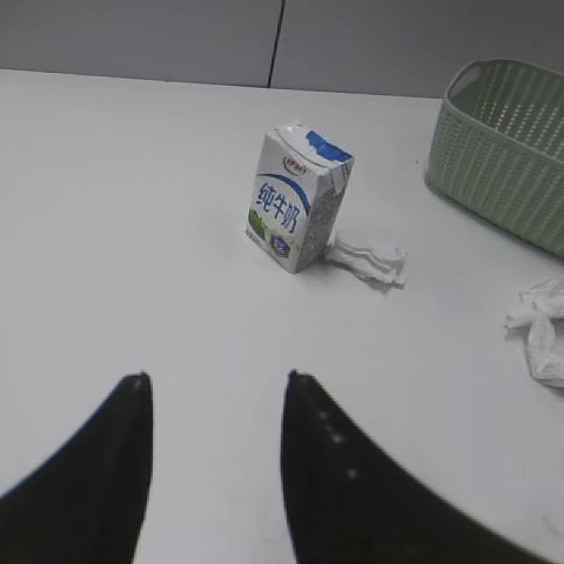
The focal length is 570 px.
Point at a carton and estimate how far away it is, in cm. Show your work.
Location: (295, 200)
Edges: (275, 260), (314, 132)
Size in the image = √((314 − 275)² + (260 − 132)²) = 134 px
True size ≈ 11.2 cm
Depth = focal length × true size / size in the image = 570 × 11.2 / 134 = 47.6 cm
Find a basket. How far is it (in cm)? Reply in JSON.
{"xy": [516, 153], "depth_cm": 49.1}
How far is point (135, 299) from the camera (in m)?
0.456
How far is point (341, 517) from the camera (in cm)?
7.5
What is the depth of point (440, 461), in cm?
38.3
